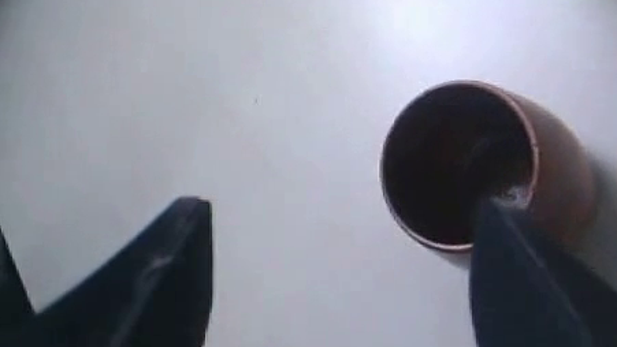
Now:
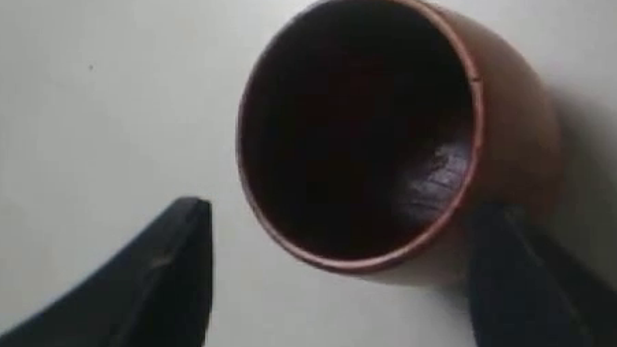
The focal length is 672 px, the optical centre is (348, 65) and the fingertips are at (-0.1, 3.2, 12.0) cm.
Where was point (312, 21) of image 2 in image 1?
[434, 96]
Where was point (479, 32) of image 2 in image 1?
[543, 115]
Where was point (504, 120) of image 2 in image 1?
[552, 174]
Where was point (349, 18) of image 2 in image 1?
[458, 97]
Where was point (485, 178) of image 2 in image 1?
[536, 206]
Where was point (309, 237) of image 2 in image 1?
[421, 228]
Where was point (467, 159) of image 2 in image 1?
[525, 196]
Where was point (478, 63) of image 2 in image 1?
[537, 135]
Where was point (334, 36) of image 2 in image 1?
[446, 106]
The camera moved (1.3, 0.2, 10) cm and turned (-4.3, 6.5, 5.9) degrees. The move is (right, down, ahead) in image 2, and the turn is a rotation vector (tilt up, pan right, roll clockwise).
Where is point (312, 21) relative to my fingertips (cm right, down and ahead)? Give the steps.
In image 1: (434, 96)
Lens distortion: small
With the camera's turn undone = (434, 96) rotated by (4.3, -6.5, -5.9) degrees = (358, 41)
Shift in x = 358 - 312 = 46 px
Pixels from centre = 358 - 348 = 10 px
Depth = (focal length · move right - pixels from centre · move ahead) / shift = (672 · 1.3 - 10 · 10) / 46 = (873.6 - 100) / 46 = 773.6 / 46 = 16.8 cm
Right of the camera = (x - centre x) · depth / focal length = (312 - 348) · 16.8 / 672 = -0.9 cm
Down from the camera = (y - centre y) · depth / focal length = (21 - 65) · 16.8 / 672 = -1.1 cm
Offset = (right, down, depth) - fingertips = (-0.9, -1.1, 16.8) - (-0.1, 3.2, 12.0) = (-0.8, -4.3, 4.8) cm
Would closing now pinch that exact spot? no
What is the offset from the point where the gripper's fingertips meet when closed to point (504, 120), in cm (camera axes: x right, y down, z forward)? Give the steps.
In image 1: (552, 174)
Lens distortion: small
With the camera's turn undone = (552, 174) rotated by (4.3, -6.5, -5.9) degrees = (477, 104)
Shift in x = 477 - 504 = -27 px
Pixels from centre = 477 - 348 = 129 px
Depth = (focal length · move right - pixels from centre · move ahead) / shift = (672 · 1.3 - 129 · 10) / (-27) = (873.6 - 1290) / (-27) = -416.4 / (-27) = 15.4 cm
Right of the camera = (x - centre x) · depth / focal length = (504 - 348) · 15.4 / 672 = 3.6 cm
Down from the camera = (y - centre y) · depth / focal length = (120 - 65) · 15.4 / 672 = 1.3 cm
Offset = (right, down, depth) - fingertips = (3.6, 1.3, 15.4) - (-0.1, 3.2, 12.0) = (3.7, -1.9, 3.4) cm
Would closing now pinch that exact spot? no
